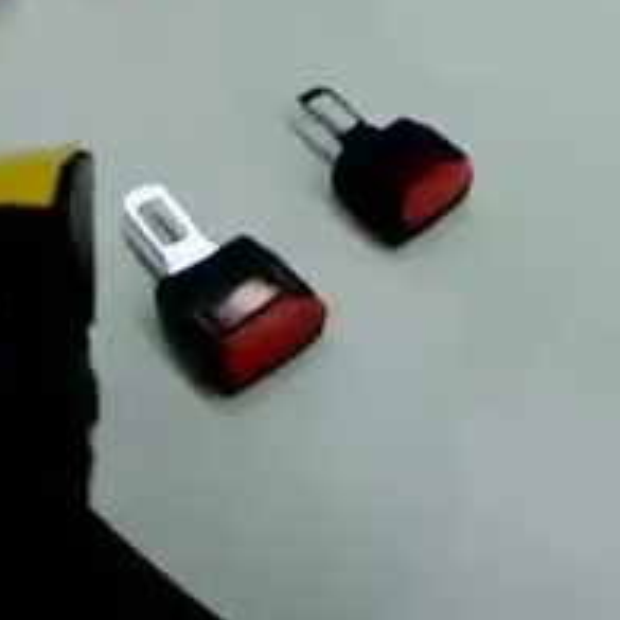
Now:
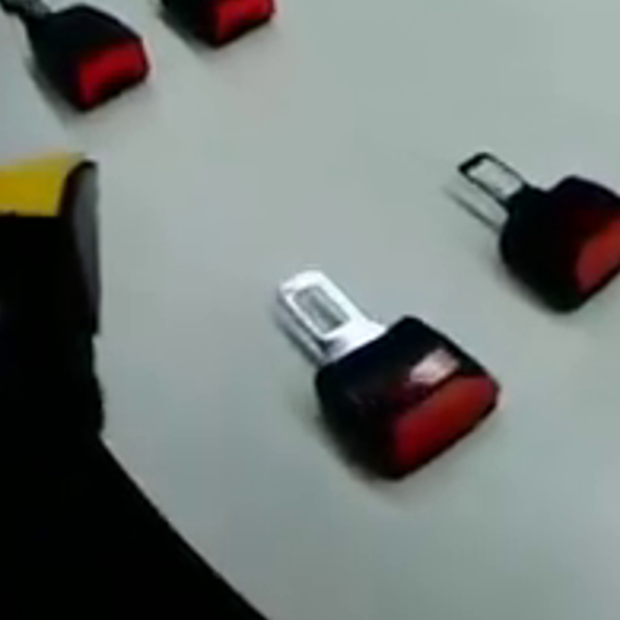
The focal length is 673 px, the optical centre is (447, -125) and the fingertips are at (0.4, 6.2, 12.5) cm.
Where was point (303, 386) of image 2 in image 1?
[144, 297]
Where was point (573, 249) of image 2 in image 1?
[403, 188]
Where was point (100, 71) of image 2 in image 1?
out of view
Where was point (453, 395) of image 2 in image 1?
[284, 316]
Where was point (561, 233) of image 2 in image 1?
[392, 172]
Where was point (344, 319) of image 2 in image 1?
[183, 234]
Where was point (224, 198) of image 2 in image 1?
[75, 107]
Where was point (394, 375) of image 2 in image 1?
[230, 293]
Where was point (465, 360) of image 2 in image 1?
[296, 282]
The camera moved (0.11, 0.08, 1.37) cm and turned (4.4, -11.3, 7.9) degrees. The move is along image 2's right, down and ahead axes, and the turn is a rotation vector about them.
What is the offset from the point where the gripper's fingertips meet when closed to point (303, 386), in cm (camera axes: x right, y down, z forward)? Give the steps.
In image 1: (144, 297)
Lens distortion: too large to triangulate
Depth by eye: about 19.0 cm
Right of the camera: about -5.3 cm
Down from the camera: about 18.7 cm
From the fingertips = (right, down, depth) - fingertips = (-5.3, 18.7, 19.0) - (0.4, 6.2, 12.5) = (-5.7, 12.5, 6.5) cm
Between the fingers? no
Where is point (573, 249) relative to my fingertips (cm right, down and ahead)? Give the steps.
In image 1: (403, 188)
Lens distortion: too large to triangulate
Depth by eye: about 23.3 cm
Right of the camera: about 5.0 cm
Down from the camera: about 14.8 cm
From the fingertips = (right, down, depth) - fingertips = (5.0, 14.8, 23.3) - (0.4, 6.2, 12.5) = (4.6, 8.6, 10.8) cm
Between the fingers? no
